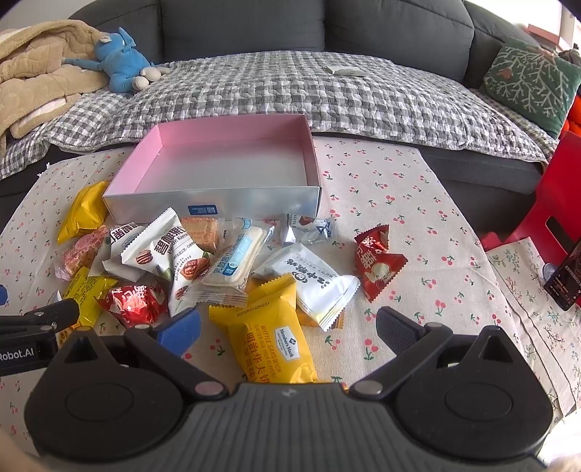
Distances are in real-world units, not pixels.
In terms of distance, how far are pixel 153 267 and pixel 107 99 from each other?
637 mm

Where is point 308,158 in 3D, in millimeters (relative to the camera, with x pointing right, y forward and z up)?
(27, 350, 119)

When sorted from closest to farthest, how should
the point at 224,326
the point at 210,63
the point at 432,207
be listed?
the point at 224,326, the point at 432,207, the point at 210,63

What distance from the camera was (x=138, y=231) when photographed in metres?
0.23

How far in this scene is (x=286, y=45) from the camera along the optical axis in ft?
2.31

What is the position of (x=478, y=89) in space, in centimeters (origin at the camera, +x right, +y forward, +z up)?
(74.2, 72.1, 61.5)

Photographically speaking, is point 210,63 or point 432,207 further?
point 210,63

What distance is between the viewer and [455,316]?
22.2cm

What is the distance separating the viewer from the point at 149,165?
37.1 cm

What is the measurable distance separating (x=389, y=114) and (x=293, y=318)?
0.41 meters

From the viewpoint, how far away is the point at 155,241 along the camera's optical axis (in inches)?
8.06

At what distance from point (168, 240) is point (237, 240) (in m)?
0.06

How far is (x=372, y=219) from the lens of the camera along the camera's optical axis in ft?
1.00

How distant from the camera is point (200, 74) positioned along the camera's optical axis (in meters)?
0.56

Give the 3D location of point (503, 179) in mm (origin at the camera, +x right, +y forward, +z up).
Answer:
(525, 487, 165)

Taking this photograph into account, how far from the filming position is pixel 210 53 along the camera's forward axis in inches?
27.37

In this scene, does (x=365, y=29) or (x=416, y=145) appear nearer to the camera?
(x=416, y=145)

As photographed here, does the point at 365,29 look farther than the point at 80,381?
Yes

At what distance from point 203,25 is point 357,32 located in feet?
1.67

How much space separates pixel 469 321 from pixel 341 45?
91.6 cm

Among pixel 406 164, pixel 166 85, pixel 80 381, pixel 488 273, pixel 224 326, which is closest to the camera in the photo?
pixel 80 381

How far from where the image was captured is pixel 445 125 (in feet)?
1.38

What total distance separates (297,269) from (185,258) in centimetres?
9.4
